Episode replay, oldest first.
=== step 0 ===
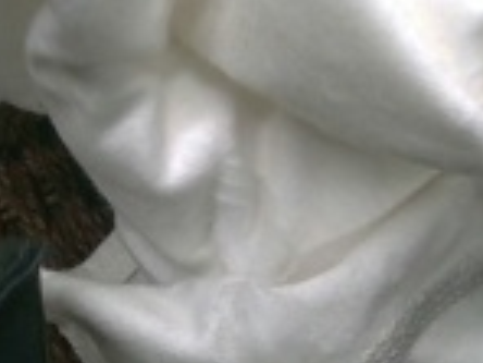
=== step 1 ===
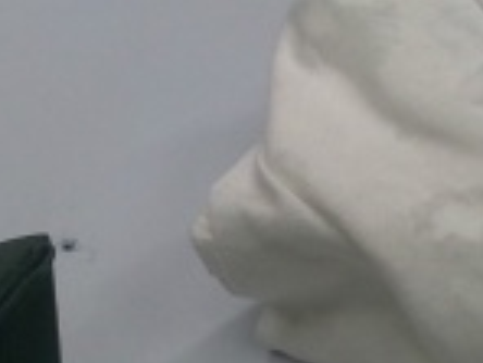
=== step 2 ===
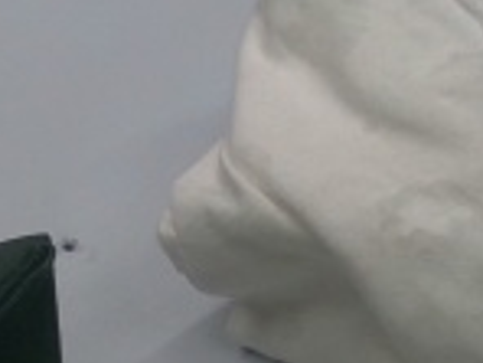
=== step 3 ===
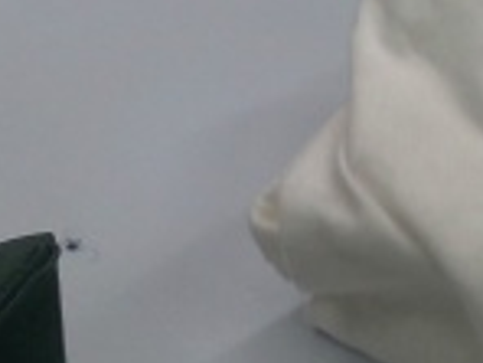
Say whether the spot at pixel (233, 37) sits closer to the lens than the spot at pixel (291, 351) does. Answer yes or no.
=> No
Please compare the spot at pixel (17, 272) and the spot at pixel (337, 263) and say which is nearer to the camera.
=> spot at pixel (17, 272)
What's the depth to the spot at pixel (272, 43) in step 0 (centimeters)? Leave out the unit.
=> 8.2
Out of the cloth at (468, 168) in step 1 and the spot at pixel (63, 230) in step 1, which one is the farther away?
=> spot at pixel (63, 230) in step 1
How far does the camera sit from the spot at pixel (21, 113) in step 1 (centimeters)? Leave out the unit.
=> 26.1
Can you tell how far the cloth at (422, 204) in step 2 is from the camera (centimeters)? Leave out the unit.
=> 12.9
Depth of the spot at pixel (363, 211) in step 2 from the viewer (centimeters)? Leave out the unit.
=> 13.0
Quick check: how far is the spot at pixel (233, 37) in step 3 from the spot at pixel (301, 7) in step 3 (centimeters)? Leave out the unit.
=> 3.1
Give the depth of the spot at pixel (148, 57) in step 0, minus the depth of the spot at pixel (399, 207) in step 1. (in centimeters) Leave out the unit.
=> -4.5
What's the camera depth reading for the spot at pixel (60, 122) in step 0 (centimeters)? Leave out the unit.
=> 9.4
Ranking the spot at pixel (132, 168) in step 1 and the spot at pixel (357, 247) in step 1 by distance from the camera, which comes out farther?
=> spot at pixel (132, 168) in step 1
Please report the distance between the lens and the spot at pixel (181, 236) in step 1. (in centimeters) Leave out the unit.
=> 20.9
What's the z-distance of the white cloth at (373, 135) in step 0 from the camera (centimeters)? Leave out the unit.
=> 8.0
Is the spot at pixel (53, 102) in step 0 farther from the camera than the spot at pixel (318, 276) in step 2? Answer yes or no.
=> No
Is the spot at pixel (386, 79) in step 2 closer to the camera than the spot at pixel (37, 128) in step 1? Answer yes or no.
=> Yes
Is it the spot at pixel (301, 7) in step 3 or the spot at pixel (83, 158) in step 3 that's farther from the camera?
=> spot at pixel (301, 7) in step 3
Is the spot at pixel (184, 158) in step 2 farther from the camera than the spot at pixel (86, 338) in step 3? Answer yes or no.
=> Yes
